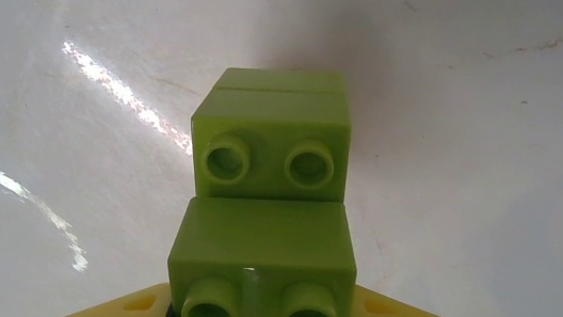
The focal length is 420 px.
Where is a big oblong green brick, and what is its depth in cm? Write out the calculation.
Position in the image: (262, 270)
Edges: (171, 296), (349, 302)
Size in pixels = √((349 − 171)² + (302 − 296)²) = 178 px
Actual size ≈ 3.2 cm
Depth = focal length × actual size ÷ size in pixels = 420 × 3.2 ÷ 178 = 7.6 cm
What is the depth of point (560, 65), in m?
0.138
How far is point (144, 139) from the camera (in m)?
0.175
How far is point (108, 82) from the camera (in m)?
0.166
